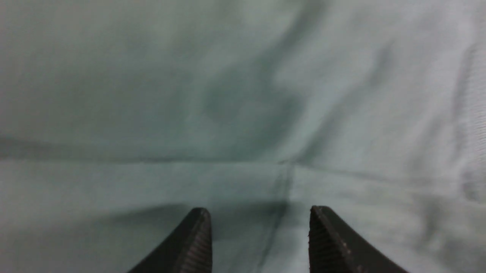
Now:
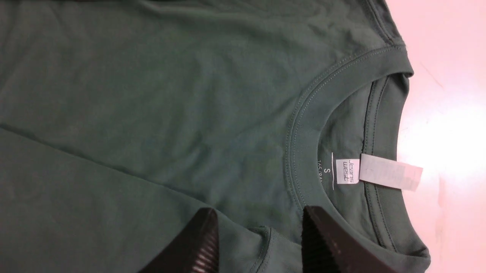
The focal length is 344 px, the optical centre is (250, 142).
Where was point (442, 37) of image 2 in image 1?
out of view
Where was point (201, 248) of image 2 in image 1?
on the gripper
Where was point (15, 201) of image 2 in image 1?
out of view
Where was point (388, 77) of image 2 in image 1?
out of view
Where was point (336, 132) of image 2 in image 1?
out of view
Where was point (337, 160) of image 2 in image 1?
out of view
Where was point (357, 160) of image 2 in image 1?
out of view
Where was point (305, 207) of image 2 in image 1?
on the gripper
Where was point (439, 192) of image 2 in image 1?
out of view
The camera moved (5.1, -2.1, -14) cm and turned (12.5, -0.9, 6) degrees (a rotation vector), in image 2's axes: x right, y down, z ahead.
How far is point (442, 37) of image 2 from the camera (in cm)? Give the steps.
In image 1: out of view, so can't triangulate
Depth by eye: about 30.7 cm
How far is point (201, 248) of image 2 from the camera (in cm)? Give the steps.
In image 1: it moves with the camera, so can't triangulate
Depth by eye: about 8.7 cm
